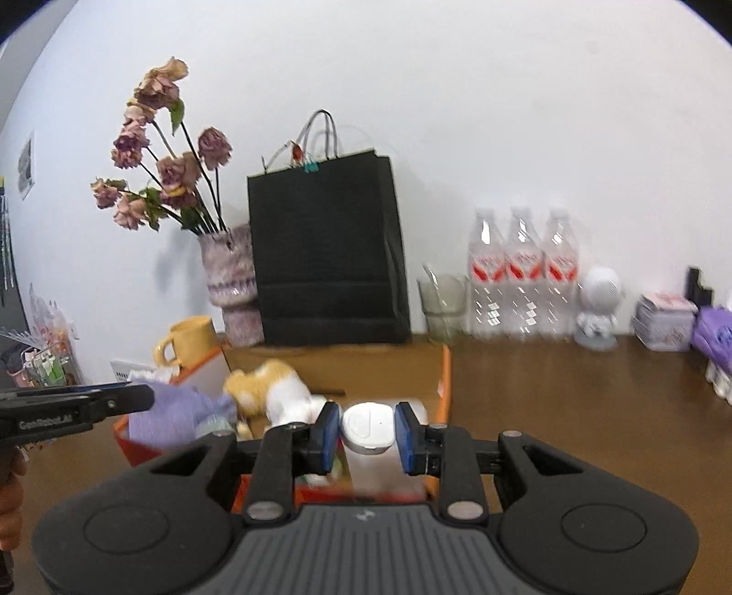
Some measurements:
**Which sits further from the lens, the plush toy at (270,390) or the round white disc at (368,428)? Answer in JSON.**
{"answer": "plush toy"}

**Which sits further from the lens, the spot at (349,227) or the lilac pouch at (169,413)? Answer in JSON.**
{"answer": "spot at (349,227)"}

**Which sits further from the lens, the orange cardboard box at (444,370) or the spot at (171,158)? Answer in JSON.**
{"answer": "spot at (171,158)"}

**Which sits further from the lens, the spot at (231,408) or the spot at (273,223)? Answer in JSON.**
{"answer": "spot at (273,223)"}

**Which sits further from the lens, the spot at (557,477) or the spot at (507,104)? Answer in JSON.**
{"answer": "spot at (507,104)"}

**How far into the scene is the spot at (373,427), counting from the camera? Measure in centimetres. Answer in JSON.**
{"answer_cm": 12.6}

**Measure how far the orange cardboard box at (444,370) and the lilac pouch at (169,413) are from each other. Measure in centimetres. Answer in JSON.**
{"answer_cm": 30.2}

